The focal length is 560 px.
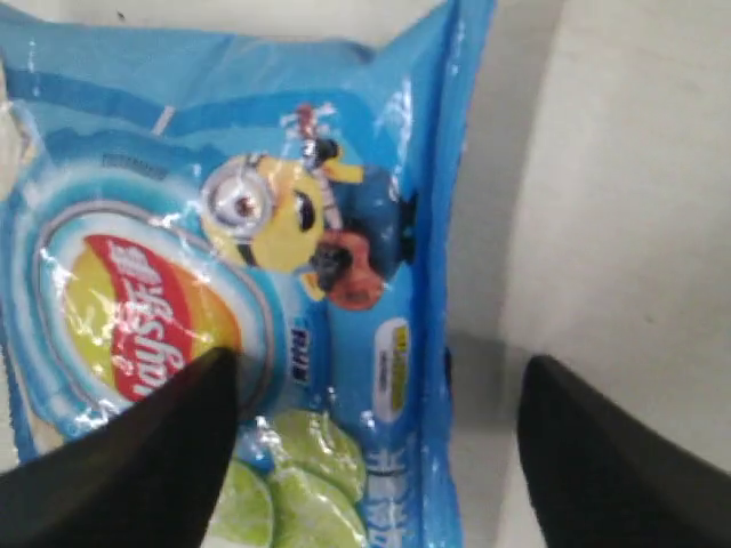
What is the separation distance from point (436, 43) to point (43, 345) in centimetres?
10.8

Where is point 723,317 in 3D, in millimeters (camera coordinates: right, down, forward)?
(66, 12, 105)

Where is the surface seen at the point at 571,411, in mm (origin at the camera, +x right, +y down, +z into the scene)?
(34, 26, 93)

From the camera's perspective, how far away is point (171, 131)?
107mm

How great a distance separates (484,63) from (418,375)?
0.063 meters

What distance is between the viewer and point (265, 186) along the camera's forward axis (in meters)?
0.102

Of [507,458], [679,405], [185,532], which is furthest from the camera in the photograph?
[679,405]

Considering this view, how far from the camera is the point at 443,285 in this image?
109 millimetres

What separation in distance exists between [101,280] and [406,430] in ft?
0.231

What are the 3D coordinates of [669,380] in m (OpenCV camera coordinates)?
(0.060, 0.025, 0.111)

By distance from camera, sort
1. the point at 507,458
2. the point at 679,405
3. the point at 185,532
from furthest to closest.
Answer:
the point at 679,405 → the point at 507,458 → the point at 185,532

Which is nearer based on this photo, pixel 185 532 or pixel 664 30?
pixel 185 532

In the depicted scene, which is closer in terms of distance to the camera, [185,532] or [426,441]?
[185,532]

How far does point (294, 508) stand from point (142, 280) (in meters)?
0.058

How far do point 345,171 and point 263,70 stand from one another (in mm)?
25

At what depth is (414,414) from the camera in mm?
114

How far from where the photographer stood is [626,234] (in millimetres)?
108

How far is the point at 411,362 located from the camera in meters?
0.110

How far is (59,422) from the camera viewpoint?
0.135m

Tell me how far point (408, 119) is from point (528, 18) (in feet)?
0.109

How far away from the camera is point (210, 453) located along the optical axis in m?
0.077

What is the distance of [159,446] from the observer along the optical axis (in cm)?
8.0

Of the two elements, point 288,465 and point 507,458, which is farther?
point 288,465
